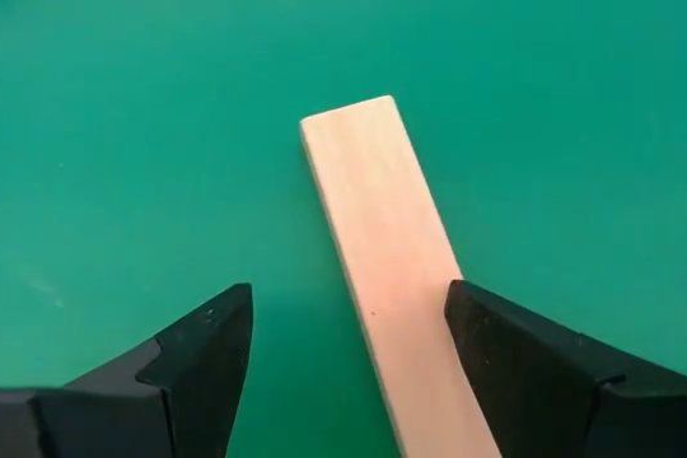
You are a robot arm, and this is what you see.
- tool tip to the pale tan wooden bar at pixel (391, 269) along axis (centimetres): 1.2
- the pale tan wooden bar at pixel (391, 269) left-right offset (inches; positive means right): 0.5
